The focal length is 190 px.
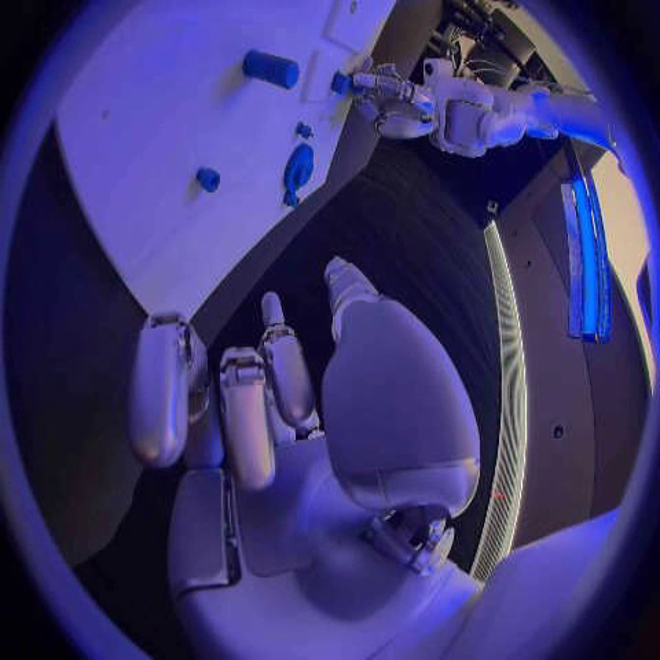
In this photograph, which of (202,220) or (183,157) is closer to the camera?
(183,157)

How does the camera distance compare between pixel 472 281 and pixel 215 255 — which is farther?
pixel 472 281

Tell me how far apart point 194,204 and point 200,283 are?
0.088 metres

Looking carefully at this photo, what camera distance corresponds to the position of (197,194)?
11.0 cm

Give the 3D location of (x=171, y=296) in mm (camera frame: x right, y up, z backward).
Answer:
(-148, 25, -140)

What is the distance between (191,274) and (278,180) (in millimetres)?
148

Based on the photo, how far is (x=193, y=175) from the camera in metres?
0.095

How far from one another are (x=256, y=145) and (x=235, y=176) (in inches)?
1.26

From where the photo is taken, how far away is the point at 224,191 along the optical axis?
13.9 centimetres

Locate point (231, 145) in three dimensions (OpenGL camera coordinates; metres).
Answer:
(-0.076, 0.120, -0.111)

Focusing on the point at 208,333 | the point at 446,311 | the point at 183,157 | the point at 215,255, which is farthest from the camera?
the point at 446,311

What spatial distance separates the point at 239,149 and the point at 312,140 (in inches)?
5.97

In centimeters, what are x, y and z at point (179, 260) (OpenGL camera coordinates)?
(-12.9, 4.9, -13.0)

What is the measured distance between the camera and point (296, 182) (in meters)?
0.238

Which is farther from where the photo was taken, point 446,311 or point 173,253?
point 446,311

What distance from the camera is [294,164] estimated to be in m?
0.207

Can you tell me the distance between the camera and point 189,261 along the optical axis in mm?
145

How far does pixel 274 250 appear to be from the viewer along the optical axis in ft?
1.173

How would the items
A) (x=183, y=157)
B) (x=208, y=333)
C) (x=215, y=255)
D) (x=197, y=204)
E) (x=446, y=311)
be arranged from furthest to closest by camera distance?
(x=446, y=311) → (x=208, y=333) → (x=215, y=255) → (x=197, y=204) → (x=183, y=157)

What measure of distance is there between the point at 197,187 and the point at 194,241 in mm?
44

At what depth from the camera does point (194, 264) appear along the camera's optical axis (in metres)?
0.155

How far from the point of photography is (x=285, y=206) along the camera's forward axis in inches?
11.21
